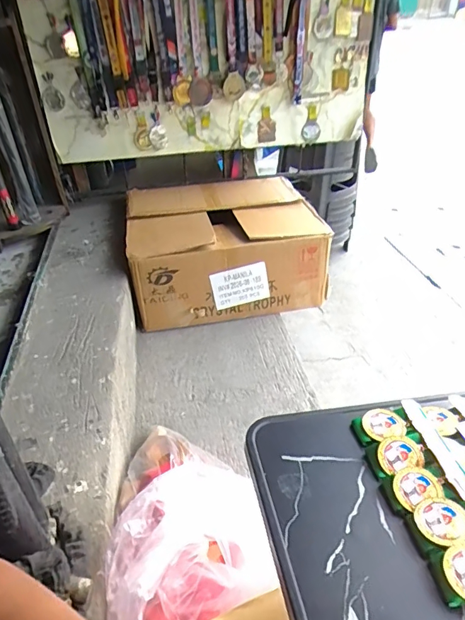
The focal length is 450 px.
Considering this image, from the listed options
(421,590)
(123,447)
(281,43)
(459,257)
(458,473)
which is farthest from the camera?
(459,257)

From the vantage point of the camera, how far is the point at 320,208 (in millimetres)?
1940

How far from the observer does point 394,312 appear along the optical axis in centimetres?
196.2

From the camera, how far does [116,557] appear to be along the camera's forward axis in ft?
2.083

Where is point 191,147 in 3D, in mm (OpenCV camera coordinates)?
(-135, -540, 1496)

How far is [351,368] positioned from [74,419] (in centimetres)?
104.2

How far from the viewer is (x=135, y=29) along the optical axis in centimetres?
115.9

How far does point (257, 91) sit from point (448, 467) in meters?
1.319

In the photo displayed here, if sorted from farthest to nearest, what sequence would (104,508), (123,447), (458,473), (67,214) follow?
(67,214)
(123,447)
(104,508)
(458,473)

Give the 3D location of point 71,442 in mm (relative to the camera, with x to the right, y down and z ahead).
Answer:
(-286, 234, 801)

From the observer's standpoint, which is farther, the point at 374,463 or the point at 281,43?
the point at 281,43

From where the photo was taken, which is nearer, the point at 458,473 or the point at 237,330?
the point at 458,473

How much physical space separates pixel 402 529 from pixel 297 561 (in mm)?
87

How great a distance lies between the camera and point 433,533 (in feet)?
1.081

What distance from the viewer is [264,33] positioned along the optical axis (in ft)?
4.298

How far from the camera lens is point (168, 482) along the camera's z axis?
688 millimetres

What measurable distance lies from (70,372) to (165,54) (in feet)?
3.073

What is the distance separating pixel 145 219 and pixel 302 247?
492mm

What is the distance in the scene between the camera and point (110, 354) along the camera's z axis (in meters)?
0.975

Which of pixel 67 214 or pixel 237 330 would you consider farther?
pixel 67 214

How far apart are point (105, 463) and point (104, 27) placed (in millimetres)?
974

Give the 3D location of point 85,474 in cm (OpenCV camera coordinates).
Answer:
(-24.5, 27.4, 75.3)

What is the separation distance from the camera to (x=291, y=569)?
316 millimetres
